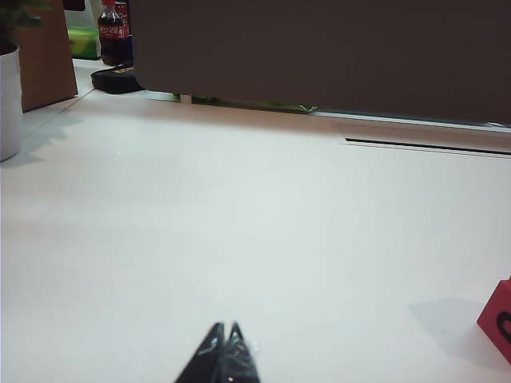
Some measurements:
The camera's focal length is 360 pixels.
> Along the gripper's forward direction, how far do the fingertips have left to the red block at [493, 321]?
About 14.7 centimetres.
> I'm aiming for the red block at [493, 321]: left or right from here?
Right.
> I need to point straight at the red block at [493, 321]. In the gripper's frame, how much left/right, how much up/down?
Right: 19.8 centimetres, down: 15.8 centimetres.
